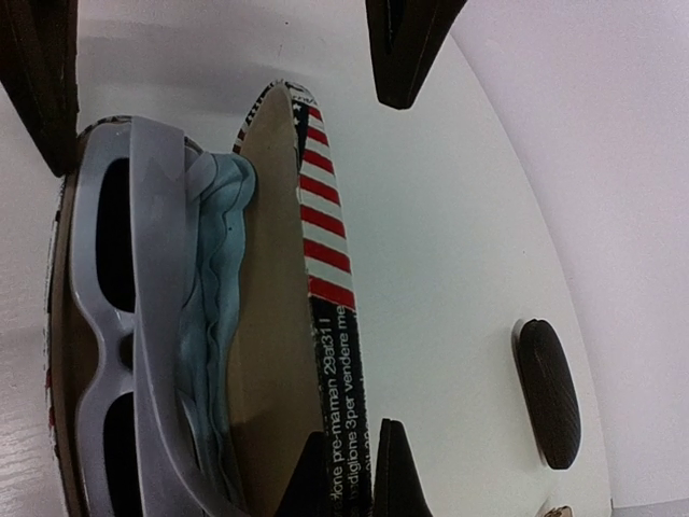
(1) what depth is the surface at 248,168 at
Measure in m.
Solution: Maybe 0.124 m.
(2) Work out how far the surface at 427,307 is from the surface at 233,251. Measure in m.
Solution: About 0.154 m apart.
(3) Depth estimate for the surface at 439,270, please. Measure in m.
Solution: About 0.260 m from the camera.
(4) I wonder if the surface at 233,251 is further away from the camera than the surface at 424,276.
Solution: No.
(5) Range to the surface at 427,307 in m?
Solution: I'd say 0.236 m.
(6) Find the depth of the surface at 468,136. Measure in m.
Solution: Looks like 0.416 m.
